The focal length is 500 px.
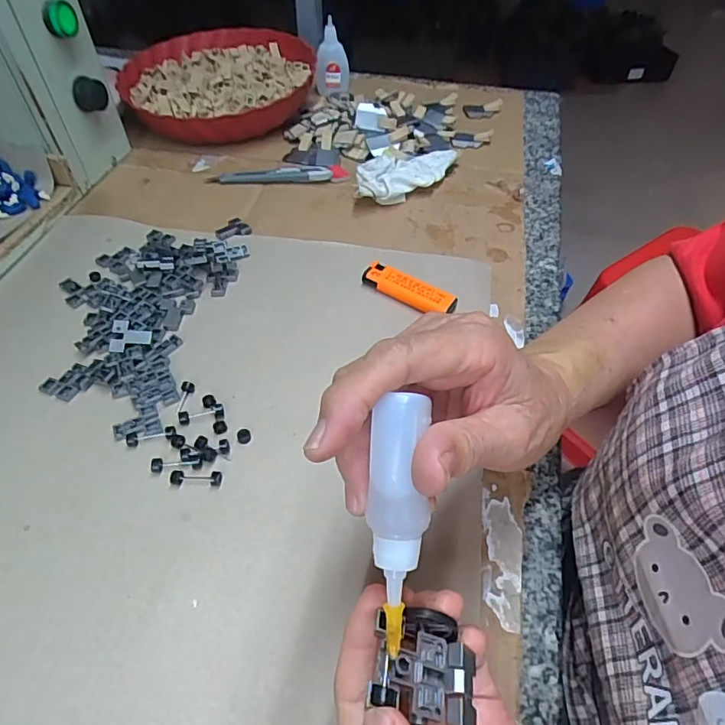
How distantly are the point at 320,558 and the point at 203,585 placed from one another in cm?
6.5

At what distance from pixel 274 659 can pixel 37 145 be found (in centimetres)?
49.3

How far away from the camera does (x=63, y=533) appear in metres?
0.296

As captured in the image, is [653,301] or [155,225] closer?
[653,301]

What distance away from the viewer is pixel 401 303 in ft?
1.355

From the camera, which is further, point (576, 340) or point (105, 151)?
point (105, 151)

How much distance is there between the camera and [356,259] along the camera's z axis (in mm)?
444

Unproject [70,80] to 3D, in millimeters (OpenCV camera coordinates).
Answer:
(-281, -271, 479)

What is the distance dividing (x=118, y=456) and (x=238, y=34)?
0.616 m

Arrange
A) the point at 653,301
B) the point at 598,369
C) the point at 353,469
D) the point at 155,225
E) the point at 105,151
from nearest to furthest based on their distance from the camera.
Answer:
the point at 353,469 < the point at 598,369 < the point at 653,301 < the point at 155,225 < the point at 105,151

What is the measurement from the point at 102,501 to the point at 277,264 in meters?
0.236

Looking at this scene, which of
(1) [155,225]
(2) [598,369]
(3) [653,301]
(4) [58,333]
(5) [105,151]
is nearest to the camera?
(2) [598,369]

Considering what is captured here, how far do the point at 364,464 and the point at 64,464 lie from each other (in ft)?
0.808

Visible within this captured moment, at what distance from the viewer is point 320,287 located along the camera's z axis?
42.8 centimetres

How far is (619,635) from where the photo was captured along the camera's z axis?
0.754 ft

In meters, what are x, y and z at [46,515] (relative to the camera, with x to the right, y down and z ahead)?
(-0.193, 0.094, 0.304)

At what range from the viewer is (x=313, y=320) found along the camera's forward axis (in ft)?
1.348

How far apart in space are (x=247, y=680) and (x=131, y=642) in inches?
2.53

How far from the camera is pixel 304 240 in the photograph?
1.526 ft

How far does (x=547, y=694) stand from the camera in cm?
25.3

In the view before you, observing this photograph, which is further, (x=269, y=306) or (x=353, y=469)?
(x=269, y=306)

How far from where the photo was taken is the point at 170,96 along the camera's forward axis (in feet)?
2.008

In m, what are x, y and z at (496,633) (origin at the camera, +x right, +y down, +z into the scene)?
(0.071, 0.144, 0.265)
